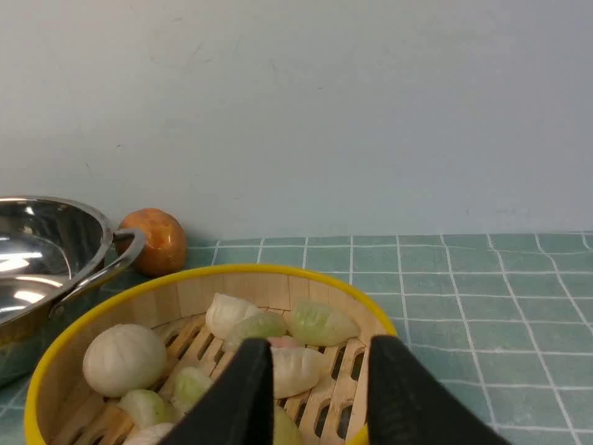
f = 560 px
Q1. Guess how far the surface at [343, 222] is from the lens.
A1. About 60 cm.

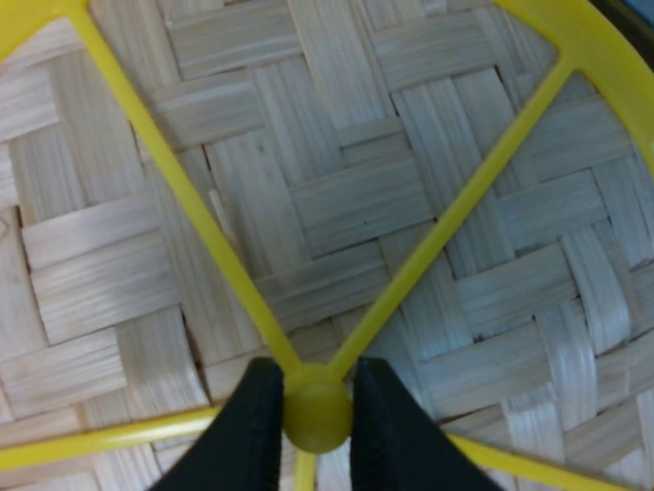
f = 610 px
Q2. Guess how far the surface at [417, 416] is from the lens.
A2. About 9 cm.

